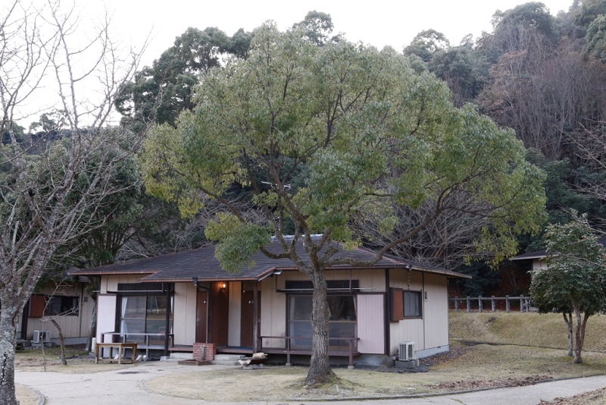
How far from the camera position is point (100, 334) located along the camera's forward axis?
826 inches

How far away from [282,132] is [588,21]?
42.3 m

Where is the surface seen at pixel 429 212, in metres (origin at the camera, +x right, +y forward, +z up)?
(6.35, 29.67, -0.51)

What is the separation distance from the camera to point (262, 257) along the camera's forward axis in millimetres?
20172

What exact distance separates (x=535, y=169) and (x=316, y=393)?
646 cm

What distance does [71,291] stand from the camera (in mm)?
29016

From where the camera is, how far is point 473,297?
33.9 metres

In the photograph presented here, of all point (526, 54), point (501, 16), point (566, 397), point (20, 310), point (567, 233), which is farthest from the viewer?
point (501, 16)

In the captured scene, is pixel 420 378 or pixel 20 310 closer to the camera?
pixel 20 310

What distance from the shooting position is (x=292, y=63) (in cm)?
1223

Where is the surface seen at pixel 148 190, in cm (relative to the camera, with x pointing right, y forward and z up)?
(-352, 1353, 27)

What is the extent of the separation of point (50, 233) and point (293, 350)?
10.7m

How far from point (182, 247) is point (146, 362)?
43.3ft

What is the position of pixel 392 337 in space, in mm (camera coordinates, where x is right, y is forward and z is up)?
(2647, 17625, -4021)

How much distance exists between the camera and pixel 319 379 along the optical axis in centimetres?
1230

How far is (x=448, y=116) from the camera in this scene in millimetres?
11867

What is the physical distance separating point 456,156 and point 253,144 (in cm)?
438

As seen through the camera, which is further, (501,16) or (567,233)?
(501,16)

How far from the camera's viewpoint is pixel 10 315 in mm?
8852

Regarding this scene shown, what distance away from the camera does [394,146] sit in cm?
1224

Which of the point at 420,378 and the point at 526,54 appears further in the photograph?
the point at 526,54

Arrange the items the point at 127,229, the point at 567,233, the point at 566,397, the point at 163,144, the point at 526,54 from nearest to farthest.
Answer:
1. the point at 566,397
2. the point at 163,144
3. the point at 567,233
4. the point at 127,229
5. the point at 526,54

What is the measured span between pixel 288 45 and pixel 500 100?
31.5 meters
